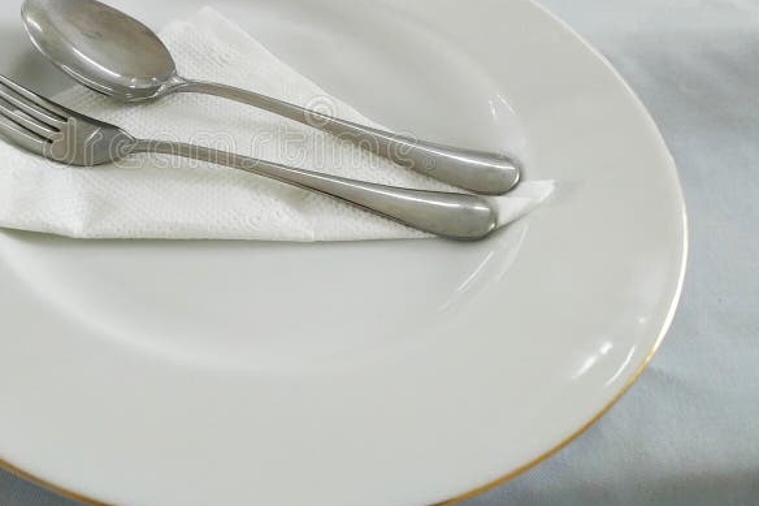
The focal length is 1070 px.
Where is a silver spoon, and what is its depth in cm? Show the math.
Pixel: (155, 77)
Endpoints: (22, 18), (514, 182)
Size in the image = √((514 - 22)² + (182 - 18)²) = 519 px
Actual size ≈ 17.6 cm
Depth = focal length · actual size / size in the image = 1070 · 17.6 / 519 = 36.3 cm
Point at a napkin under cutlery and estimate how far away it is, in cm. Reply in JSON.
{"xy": [148, 180], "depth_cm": 33.4}
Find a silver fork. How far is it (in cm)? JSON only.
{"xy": [113, 146], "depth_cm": 34.0}
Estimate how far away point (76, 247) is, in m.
0.317
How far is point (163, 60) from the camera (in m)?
0.368
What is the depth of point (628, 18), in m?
0.424
